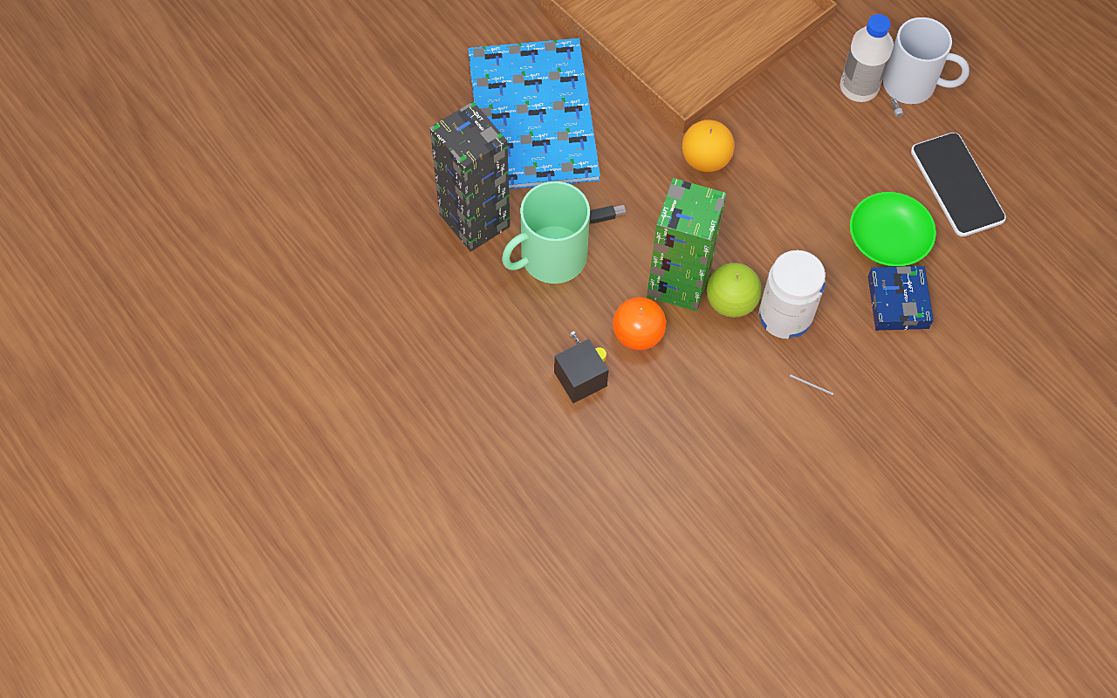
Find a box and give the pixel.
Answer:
(900, 297)

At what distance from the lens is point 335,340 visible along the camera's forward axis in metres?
2.056

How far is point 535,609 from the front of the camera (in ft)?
6.232

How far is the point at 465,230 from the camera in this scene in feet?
6.814

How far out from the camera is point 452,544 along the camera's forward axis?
76.16 inches

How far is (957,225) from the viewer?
7.000ft

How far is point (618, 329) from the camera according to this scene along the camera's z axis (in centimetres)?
201.7

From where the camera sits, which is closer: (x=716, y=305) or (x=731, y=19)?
(x=716, y=305)

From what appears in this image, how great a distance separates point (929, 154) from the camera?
218.3 centimetres

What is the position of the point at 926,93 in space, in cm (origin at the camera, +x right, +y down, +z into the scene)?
(52.3, -36.3, 221.5)

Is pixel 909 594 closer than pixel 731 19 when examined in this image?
Yes

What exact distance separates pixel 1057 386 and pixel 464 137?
0.836 meters

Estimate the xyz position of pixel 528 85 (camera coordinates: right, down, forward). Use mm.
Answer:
(-43, -375, 2222)

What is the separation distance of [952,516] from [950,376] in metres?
0.195

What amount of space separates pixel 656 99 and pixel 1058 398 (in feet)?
2.241

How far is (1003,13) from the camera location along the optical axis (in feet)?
7.555

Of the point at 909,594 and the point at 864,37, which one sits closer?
the point at 909,594

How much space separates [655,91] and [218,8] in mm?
656

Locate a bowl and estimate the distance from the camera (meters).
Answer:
(893,229), 2.135 meters
